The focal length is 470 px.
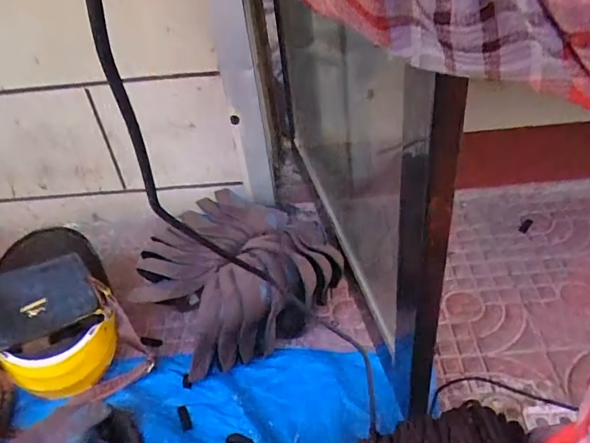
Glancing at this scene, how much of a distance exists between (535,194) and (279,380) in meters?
0.94

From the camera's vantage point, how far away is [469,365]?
3.050 feet

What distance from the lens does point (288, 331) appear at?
992 mm

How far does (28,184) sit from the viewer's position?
129.8 cm

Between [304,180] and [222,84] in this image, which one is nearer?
[222,84]

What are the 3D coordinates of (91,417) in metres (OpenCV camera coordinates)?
(-0.326, 0.316, 0.762)

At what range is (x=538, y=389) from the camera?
87.4 cm

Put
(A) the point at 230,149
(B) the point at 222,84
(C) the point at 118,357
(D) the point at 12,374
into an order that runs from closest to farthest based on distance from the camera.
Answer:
1. (D) the point at 12,374
2. (C) the point at 118,357
3. (B) the point at 222,84
4. (A) the point at 230,149

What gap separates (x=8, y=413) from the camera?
875 millimetres

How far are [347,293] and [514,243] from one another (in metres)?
0.51

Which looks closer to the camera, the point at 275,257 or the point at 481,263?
the point at 275,257

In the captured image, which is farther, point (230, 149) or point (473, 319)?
point (230, 149)

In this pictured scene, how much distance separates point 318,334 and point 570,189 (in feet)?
3.03

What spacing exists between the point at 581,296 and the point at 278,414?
736 millimetres

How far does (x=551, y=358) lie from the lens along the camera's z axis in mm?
934

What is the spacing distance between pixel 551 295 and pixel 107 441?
38.30 inches

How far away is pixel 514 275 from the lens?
1142 millimetres

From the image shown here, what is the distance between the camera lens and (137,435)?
810 millimetres

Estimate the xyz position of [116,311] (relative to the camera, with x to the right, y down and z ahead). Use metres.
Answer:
(-0.357, 0.180, 0.948)

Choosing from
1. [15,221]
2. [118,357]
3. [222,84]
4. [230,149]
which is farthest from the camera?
[15,221]

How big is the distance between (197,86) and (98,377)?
2.197 ft

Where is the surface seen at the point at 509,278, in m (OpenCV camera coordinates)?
(0.529, 0.141, 1.135)

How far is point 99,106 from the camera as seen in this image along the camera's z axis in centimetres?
113.4
